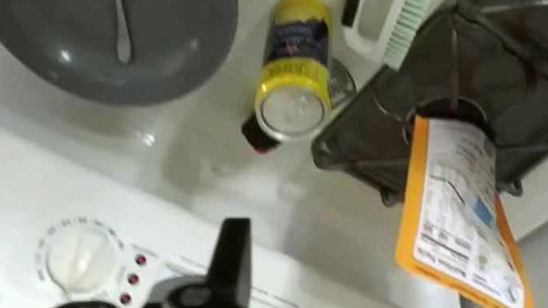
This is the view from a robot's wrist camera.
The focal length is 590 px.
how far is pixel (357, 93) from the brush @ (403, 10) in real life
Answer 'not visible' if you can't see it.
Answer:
114 mm
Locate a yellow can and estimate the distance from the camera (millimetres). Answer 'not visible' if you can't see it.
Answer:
(298, 53), 454 mm
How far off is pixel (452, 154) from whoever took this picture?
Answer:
514 mm
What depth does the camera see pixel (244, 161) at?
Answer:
660 mm
